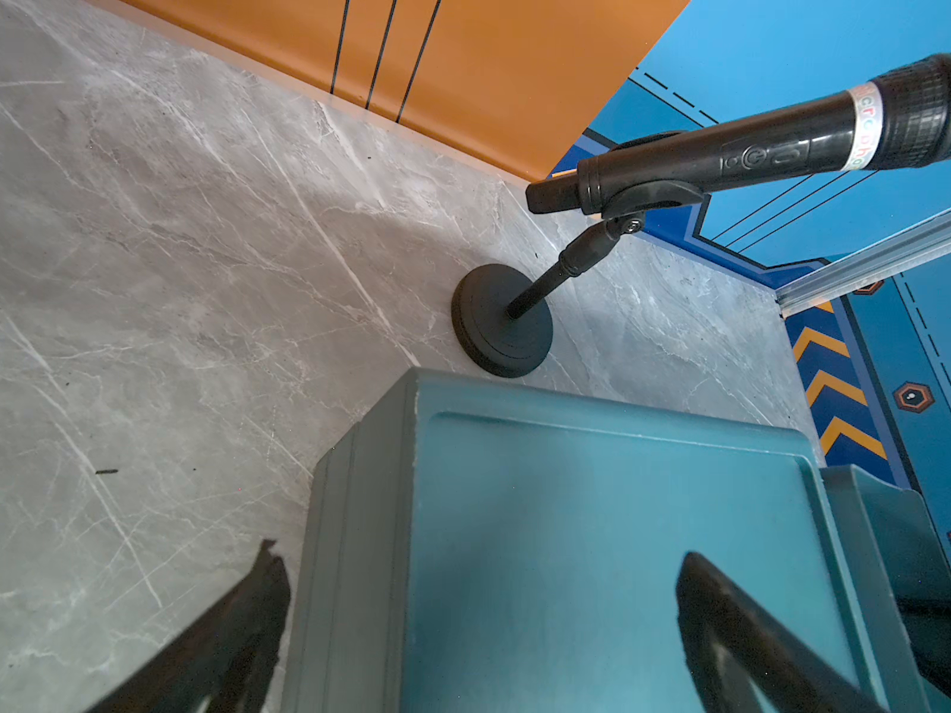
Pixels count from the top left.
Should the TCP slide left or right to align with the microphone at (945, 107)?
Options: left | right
right
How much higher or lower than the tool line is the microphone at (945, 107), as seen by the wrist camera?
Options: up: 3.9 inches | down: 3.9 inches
up: 3.9 inches
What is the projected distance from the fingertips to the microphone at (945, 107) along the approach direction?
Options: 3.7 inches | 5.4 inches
5.4 inches
